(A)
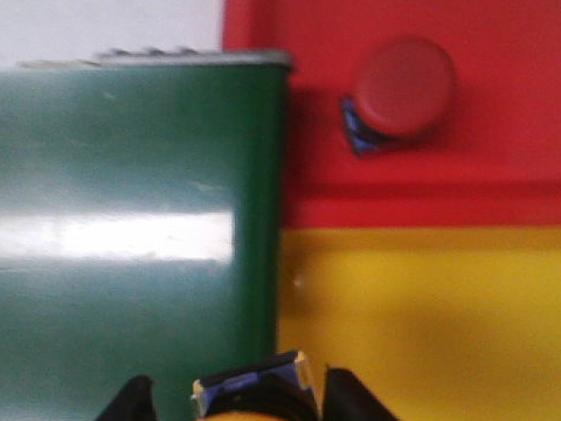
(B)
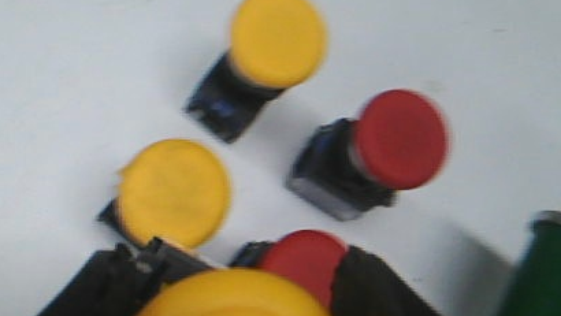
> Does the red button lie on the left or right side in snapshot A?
right
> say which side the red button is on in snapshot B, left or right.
right
